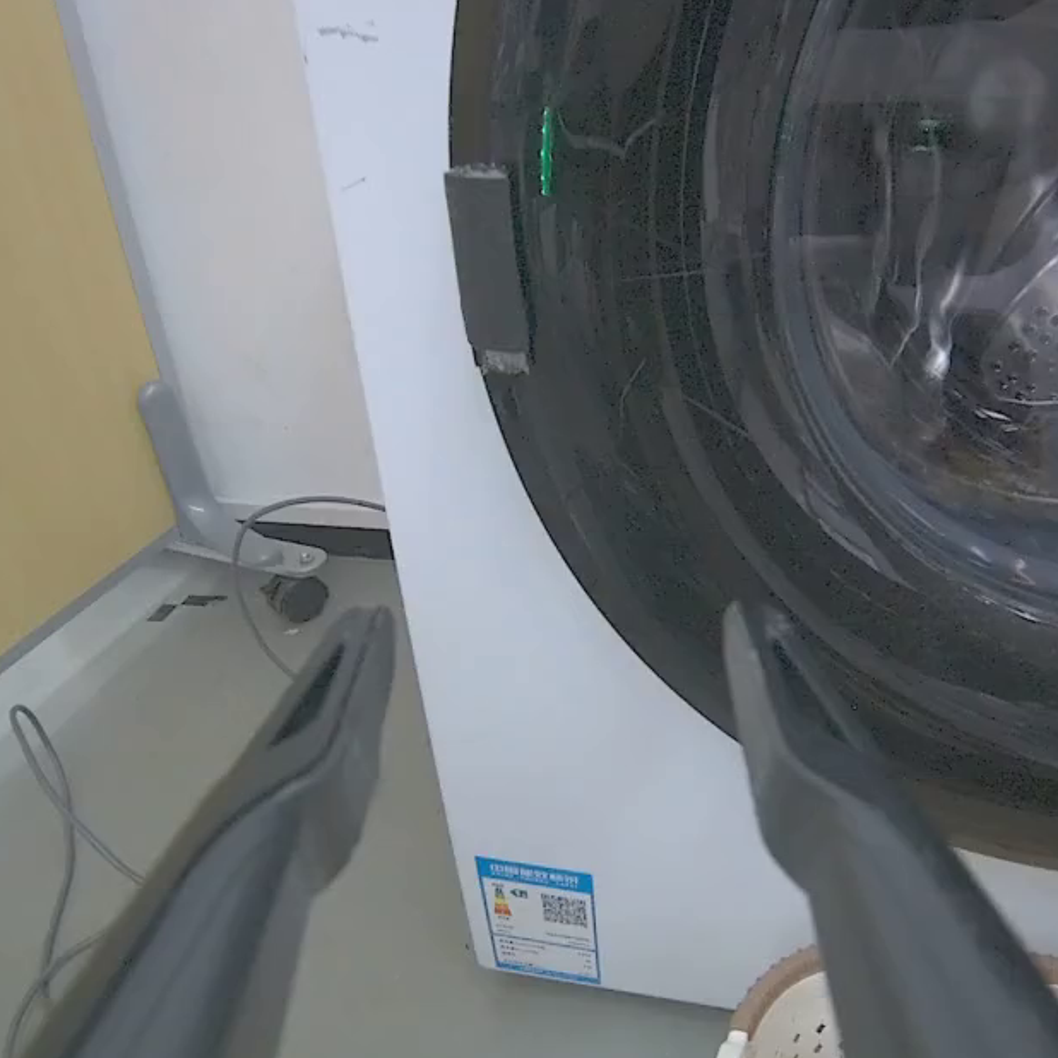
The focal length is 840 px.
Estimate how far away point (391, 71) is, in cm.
26.2
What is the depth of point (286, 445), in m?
1.02
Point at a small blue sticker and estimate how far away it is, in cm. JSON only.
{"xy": [541, 906], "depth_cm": 48.8}
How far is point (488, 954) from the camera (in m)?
0.54
